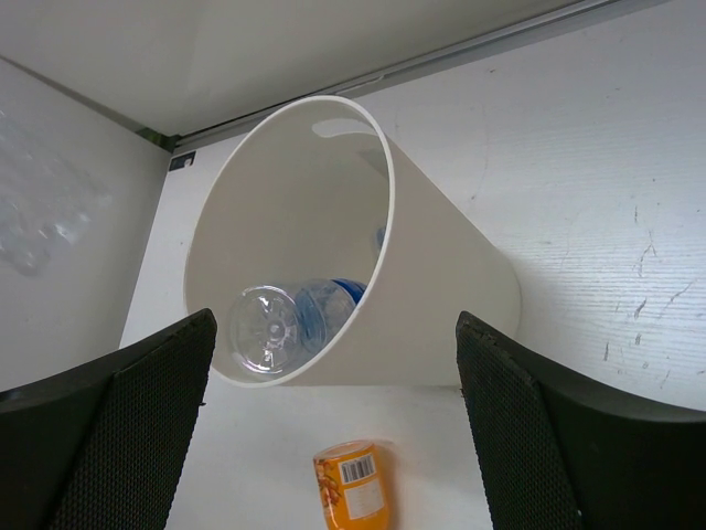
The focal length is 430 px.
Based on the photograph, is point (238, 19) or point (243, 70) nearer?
point (238, 19)

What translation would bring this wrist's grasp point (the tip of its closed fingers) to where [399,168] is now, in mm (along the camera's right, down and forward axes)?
(31, -71, 81)

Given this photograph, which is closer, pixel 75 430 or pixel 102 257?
pixel 75 430

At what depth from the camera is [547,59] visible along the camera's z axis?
18.02 inches

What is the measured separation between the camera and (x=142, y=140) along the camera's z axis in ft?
3.343

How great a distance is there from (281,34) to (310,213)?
36.7 cm

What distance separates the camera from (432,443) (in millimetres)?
428

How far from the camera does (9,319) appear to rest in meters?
0.837

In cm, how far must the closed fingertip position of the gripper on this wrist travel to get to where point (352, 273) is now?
29.3

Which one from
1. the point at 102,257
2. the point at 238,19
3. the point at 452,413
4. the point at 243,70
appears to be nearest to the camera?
the point at 452,413

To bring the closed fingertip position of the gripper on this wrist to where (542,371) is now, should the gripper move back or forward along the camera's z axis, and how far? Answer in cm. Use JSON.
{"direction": "back", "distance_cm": 5.7}

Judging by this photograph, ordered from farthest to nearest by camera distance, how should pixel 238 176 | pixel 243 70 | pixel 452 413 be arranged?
pixel 243 70 → pixel 452 413 → pixel 238 176

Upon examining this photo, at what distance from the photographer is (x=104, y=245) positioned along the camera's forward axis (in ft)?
3.171

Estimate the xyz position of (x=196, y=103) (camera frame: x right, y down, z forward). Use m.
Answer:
(-0.309, -0.332, 0.847)

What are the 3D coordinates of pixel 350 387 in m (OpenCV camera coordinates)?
(-0.004, 0.136, 0.509)

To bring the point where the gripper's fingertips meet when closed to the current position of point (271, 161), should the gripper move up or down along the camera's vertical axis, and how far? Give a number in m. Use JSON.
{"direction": "up", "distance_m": 0.103}

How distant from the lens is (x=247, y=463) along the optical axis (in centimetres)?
58.6

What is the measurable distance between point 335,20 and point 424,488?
56.7 cm

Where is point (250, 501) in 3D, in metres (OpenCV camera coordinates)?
(-0.134, 0.302, 0.563)

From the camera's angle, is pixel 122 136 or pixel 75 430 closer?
pixel 75 430

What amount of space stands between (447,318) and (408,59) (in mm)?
465

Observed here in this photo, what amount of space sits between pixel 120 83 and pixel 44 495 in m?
0.943

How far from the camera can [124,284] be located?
1.006m

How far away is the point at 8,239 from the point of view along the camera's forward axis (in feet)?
2.717

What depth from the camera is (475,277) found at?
30.6 centimetres

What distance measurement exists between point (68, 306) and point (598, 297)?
98.7 centimetres

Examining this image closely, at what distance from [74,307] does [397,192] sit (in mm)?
951
